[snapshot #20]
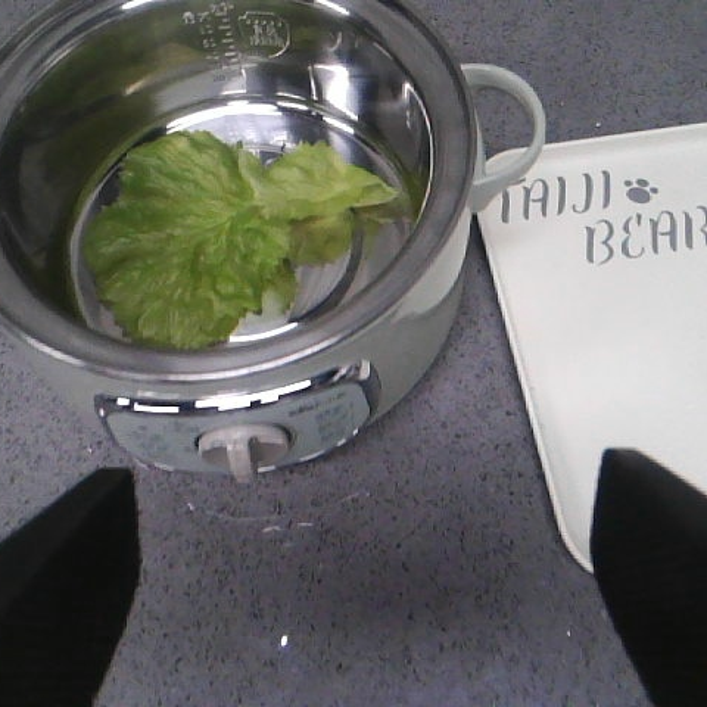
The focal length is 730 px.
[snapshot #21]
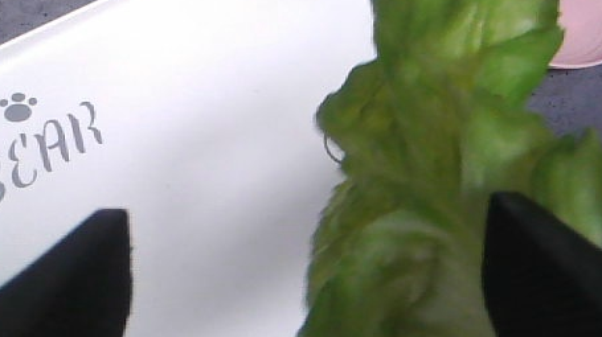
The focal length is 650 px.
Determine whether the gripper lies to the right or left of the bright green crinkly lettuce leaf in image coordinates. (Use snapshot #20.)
right

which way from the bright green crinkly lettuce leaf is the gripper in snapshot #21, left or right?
left

